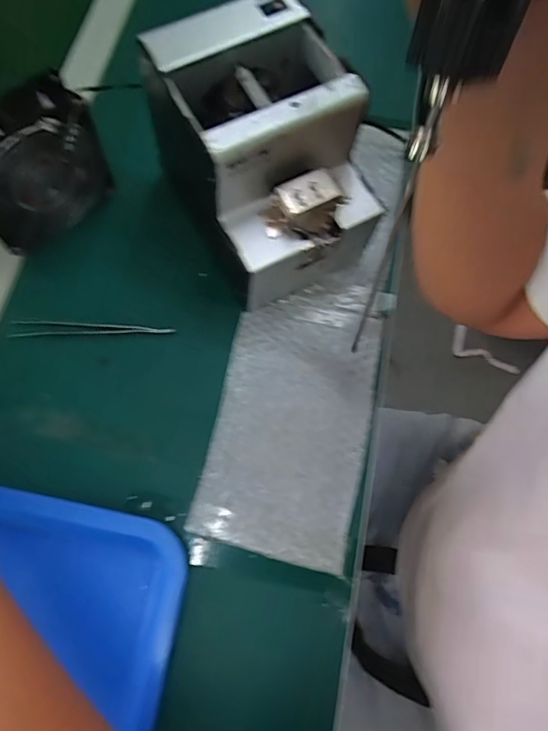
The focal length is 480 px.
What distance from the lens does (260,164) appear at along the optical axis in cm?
33.9

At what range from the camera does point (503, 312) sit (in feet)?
1.17

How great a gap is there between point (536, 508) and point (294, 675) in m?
0.21

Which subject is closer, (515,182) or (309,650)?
(515,182)

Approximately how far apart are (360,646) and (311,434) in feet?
0.79

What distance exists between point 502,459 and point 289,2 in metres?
0.37

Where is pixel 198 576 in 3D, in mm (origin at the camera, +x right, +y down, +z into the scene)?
(-58, 161, 365)

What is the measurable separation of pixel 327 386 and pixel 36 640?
0.27m

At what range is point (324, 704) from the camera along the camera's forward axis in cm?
35.7

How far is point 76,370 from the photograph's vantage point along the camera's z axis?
1.328 ft

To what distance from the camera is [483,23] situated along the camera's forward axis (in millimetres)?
157

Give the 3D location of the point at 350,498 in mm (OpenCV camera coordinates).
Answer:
(60, 106, 389)

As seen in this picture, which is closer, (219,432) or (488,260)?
(488,260)

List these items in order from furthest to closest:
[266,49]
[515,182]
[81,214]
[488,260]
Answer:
1. [81,214]
2. [266,49]
3. [488,260]
4. [515,182]

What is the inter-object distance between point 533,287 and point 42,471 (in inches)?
15.05

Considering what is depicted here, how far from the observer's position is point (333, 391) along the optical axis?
1.335 feet

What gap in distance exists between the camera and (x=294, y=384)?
407mm

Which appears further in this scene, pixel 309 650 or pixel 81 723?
pixel 309 650

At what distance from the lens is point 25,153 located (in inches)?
14.36

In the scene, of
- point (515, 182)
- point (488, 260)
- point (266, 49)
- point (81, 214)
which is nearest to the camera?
point (515, 182)

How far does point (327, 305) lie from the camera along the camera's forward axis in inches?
17.49

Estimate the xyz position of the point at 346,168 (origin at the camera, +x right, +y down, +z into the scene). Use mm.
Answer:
(58, -159, 385)

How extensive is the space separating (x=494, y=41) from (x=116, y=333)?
33.7cm
